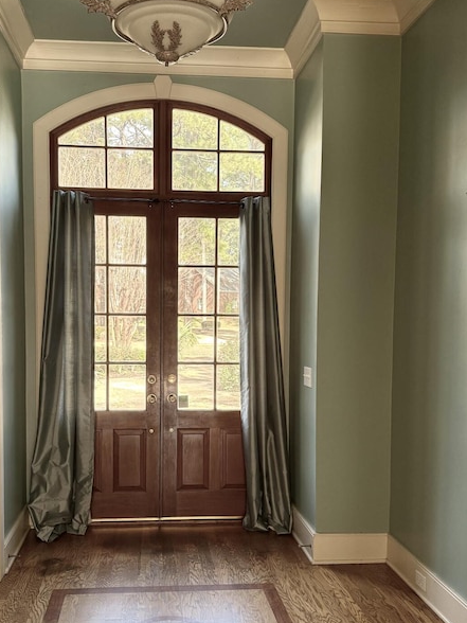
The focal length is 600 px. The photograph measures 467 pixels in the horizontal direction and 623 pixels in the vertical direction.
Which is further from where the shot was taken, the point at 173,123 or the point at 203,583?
the point at 173,123

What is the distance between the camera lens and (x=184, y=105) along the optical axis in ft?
14.2

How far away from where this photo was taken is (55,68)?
13.6ft

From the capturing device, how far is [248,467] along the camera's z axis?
416 cm

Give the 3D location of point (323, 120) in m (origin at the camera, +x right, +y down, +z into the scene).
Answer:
(0.53, -1.13, 3.67)

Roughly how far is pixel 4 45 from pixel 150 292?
1.79m

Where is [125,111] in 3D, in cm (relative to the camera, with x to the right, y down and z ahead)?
(-77, -141, 431)

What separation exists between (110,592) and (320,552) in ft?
4.23

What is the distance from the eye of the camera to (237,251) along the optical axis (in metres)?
4.40

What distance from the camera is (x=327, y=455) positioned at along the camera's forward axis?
11.9ft

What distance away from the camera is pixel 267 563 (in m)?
3.59

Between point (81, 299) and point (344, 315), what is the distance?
70.6 inches

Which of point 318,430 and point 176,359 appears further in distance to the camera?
point 176,359

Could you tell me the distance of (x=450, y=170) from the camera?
3.06m

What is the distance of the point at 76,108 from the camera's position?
4202 millimetres

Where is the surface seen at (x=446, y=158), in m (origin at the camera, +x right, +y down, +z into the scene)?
(1.06, -0.76, 3.11)

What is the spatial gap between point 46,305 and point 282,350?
5.60 feet

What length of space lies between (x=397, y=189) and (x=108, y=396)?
237 centimetres

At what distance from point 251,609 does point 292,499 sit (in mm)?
1279

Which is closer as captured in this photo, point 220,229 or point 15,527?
point 15,527

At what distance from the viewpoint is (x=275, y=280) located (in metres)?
4.34
